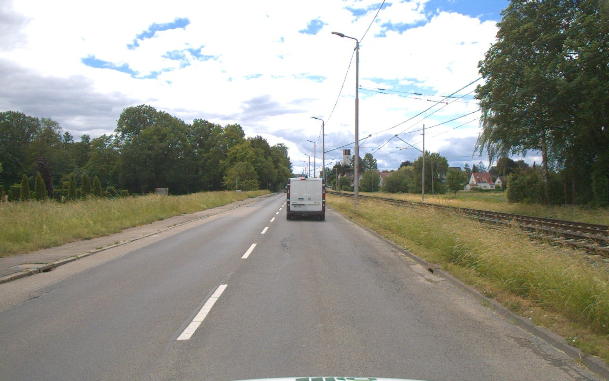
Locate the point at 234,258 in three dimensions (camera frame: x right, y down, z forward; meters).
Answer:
(-1.63, 1.47, 11.14)

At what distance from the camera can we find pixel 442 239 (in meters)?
10.3

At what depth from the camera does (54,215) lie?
1470 cm

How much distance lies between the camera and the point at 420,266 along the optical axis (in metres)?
10.4

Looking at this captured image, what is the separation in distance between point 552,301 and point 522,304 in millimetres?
422

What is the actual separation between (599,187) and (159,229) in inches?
1153

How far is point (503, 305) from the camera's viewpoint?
665cm

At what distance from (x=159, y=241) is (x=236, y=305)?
30.2 feet

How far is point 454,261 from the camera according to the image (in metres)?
10.3

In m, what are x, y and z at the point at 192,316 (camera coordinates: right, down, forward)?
(-1.41, 1.48, 6.16)

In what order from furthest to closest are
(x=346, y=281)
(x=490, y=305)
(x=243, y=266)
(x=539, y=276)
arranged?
1. (x=243, y=266)
2. (x=346, y=281)
3. (x=490, y=305)
4. (x=539, y=276)

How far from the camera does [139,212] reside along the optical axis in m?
22.3

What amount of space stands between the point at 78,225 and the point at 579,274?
47.9 ft

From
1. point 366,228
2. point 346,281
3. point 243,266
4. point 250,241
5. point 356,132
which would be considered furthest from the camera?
point 356,132

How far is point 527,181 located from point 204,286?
143ft

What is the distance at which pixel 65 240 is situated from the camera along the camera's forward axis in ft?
46.3

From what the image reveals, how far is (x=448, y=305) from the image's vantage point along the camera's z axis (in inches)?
271

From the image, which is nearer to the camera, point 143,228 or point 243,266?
point 243,266

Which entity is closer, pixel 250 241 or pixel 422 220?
pixel 422 220

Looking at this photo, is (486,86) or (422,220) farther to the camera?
(486,86)

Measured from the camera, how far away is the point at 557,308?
608 cm

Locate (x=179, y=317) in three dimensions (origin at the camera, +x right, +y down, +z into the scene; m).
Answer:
(-1.55, 1.47, 6.11)

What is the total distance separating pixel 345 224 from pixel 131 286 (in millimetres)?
14087
